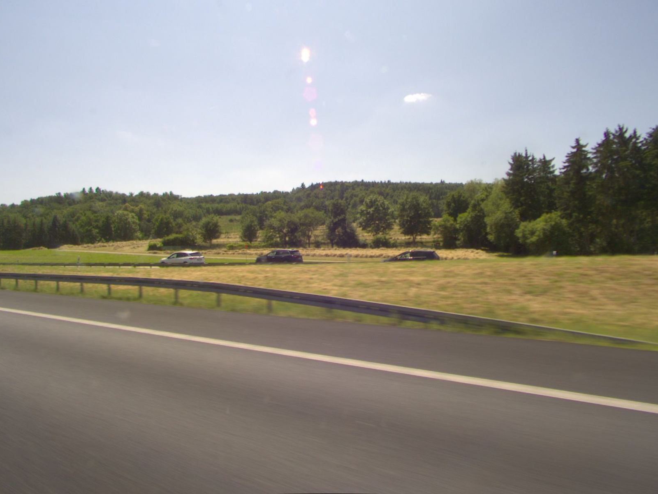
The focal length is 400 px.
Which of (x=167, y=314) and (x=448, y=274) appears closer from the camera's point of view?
(x=167, y=314)

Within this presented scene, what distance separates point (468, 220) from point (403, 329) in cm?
7429

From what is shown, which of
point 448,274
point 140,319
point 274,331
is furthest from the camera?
point 448,274

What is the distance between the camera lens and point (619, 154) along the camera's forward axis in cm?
5291

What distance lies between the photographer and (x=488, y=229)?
7108 centimetres

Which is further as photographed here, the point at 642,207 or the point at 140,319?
the point at 642,207

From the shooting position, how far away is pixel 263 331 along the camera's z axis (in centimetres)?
816

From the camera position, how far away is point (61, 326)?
8494 mm

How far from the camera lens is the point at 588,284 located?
1190 cm

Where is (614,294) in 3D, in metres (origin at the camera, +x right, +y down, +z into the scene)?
(7.82, 1.27, 11.12)

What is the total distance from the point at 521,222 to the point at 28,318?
62.2 metres

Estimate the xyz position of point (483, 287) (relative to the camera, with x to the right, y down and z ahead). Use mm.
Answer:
(4912, 1233, 12886)

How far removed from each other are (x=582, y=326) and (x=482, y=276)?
4583mm

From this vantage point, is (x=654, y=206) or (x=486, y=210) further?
(x=486, y=210)

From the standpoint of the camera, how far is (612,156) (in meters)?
54.5

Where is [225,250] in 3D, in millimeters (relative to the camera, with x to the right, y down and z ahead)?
(-19965, 676, 77613)

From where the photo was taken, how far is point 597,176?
51293mm

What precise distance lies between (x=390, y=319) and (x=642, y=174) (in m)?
57.9

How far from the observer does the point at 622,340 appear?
23.6 feet

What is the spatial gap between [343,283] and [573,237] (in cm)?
5125

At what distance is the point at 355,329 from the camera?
8.39 m

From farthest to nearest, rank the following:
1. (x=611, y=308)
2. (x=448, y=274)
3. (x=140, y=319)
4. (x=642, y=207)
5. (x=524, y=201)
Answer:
1. (x=524, y=201)
2. (x=642, y=207)
3. (x=448, y=274)
4. (x=611, y=308)
5. (x=140, y=319)

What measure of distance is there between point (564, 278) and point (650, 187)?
184 ft
